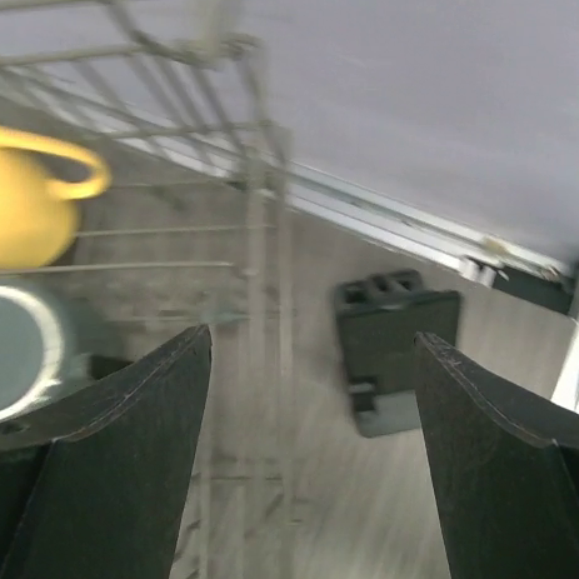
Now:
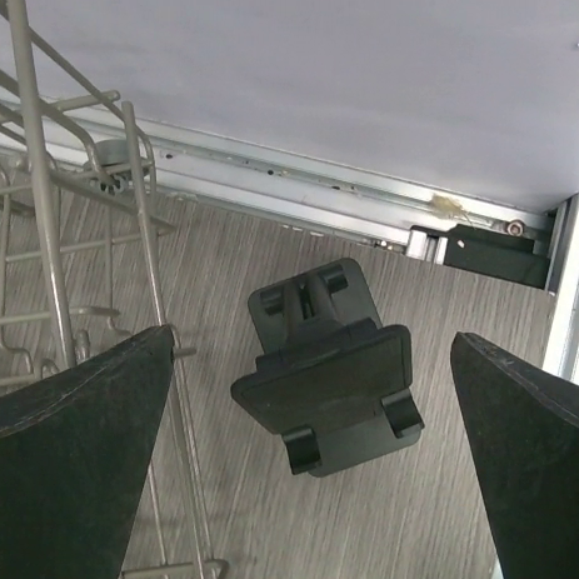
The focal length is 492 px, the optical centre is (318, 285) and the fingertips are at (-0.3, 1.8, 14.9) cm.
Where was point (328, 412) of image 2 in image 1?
[392, 365]
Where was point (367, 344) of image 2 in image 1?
[429, 300]
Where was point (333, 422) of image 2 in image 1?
[392, 379]
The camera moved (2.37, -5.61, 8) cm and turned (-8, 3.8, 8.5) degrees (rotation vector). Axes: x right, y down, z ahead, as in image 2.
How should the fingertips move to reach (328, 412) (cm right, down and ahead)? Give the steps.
In image 1: (392, 365)
Lens distortion: small
Corrected for the turn = (392, 365) rotated by (8, -3.8, -8.5) degrees = (364, 286)
Parallax in y = 286 − 412 = -126 px
Pixels from centre = 286 − 285 = 1 px
Depth = (focal length × move down − pixels from centre × move ahead) / parallax = (492 × (-5.61) − 1 × 8) / (-126) = (-2760.12 − 8) / (-126) = -2768.12 / (-126) = 22.0 cm
Right of the camera = (x − centre x) × depth / focal length = (328 − 318) × 22.0 / 492 = 0.4 cm
Down from the camera = (y − centre y) × depth / focal length = (412 − 285) × 22.0 / 492 = 5.7 cm
From the fingertips = (right, down, depth) − fingertips = (0.4, 5.7, 22.0) − (-0.3, 1.8, 14.9) = (0.7, 3.9, 7.1) cm
Between the fingers? no
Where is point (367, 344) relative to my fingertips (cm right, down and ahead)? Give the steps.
In image 1: (429, 300)
Lens distortion: small
Corrected for the turn = (429, 300) rotated by (8, -3.8, -8.5) degrees = (392, 217)
Parallax in y = 217 − 344 = -127 px
Pixels from centre = 217 − 285 = -68 px
Depth = (focal length × move down − pixels from centre × move ahead) / parallax = (492 × (-5.61) − (-68) × 8) / (-127) = (-2760.12 − (-544)) / (-127) = -2216.12 / (-127) = 17.4 cm
Right of the camera = (x − centre x) × depth / focal length = (367 − 318) × 17.4 / 492 = 1.7 cm
Down from the camera = (y − centre y) × depth / focal length = (344 − 285) × 17.4 / 492 = 2.1 cm
From the fingertips = (right, down, depth) − fingertips = (1.7, 2.1, 17.4) − (-0.3, 1.8, 14.9) = (2.0, 0.3, 2.5) cm
Between the fingers? no
